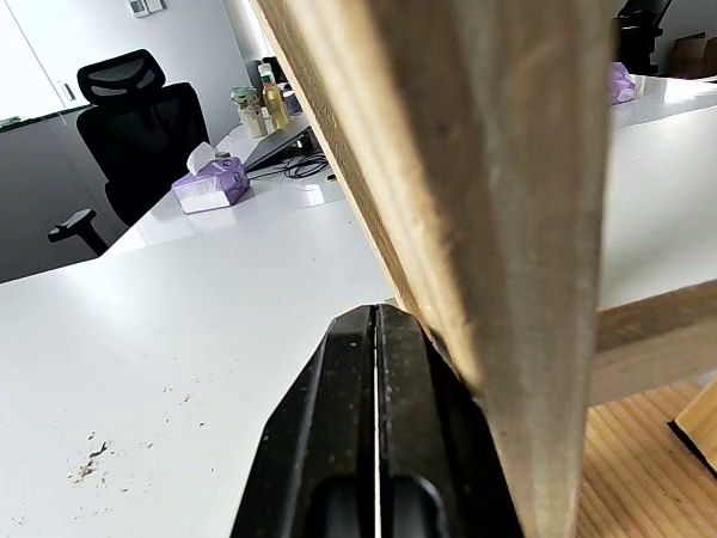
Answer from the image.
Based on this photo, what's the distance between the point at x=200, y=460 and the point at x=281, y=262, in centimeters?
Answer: 25.7
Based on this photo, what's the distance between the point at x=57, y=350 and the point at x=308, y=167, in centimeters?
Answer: 55.9
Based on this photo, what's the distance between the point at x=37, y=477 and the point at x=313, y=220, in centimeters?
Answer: 40.5
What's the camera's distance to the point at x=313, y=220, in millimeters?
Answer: 551
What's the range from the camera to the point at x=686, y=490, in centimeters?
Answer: 15.8
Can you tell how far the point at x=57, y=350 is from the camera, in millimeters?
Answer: 390
